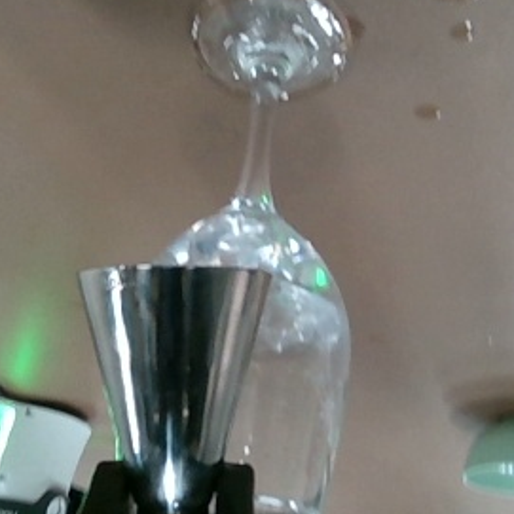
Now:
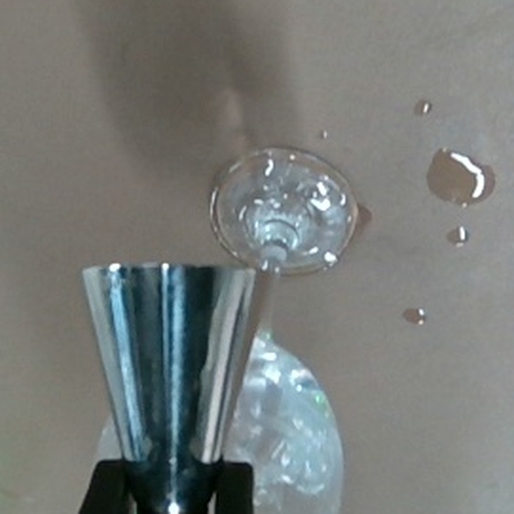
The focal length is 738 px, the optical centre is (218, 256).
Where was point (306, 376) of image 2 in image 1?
[304, 253]
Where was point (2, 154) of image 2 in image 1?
out of view
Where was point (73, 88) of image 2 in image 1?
out of view
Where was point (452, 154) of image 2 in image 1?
out of view
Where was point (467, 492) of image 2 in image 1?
[504, 249]
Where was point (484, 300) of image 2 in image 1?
[499, 86]
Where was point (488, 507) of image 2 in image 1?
out of view
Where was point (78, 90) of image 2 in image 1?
out of view
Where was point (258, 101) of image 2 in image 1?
out of view
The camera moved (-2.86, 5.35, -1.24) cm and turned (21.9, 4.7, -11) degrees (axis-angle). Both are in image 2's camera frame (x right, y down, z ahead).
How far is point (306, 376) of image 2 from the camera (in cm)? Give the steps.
Match in image 1: (304, 253)
Lens distortion: small
Without the rotation = (304, 253) rotated by (-21.9, -4.7, 11) degrees = (217, 559)
Shift in y = 559 - 376 = 183 px
Pixels from centre = 559 - 256 = 303 px
Depth = (focal length · move down - pixels from centre · move ahead) / shift = (738 · 5.35 - 303 · (-1.24)) / 183 = (3948.3 - (-375.72)) / 183 = 4324.02 / 183 = 23.6 cm
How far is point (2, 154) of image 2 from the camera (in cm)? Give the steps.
Match in image 1: out of view, so can't triangulate
Depth by eye ≈ 35.2 cm
